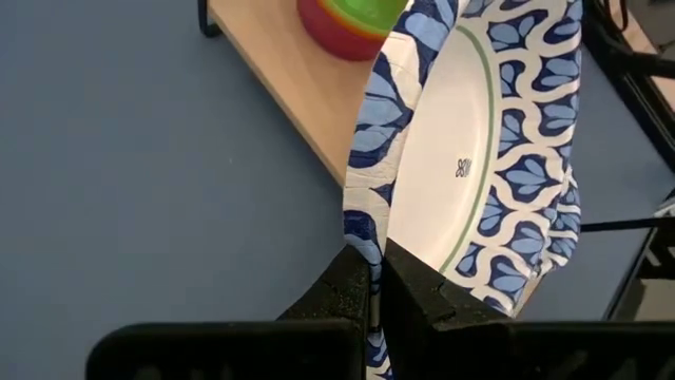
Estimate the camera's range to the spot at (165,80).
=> Depth: 294mm.
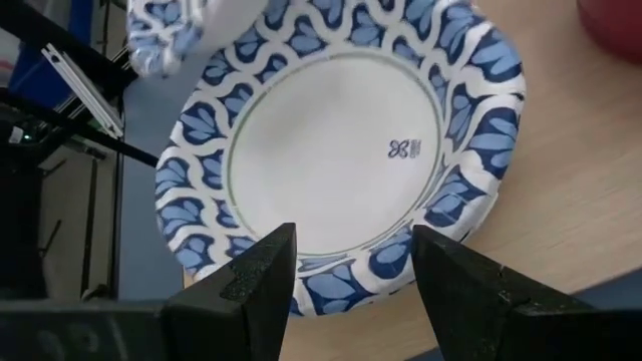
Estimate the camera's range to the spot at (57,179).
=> Depth: 2569mm.
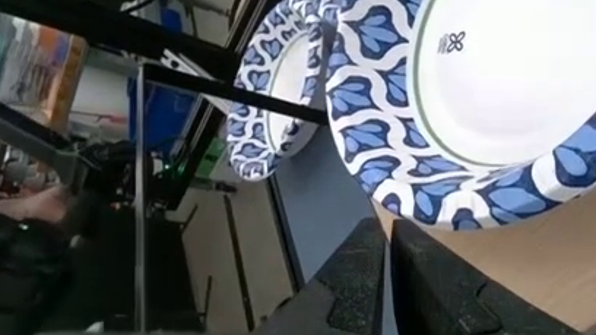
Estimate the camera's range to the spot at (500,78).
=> Depth: 197mm.
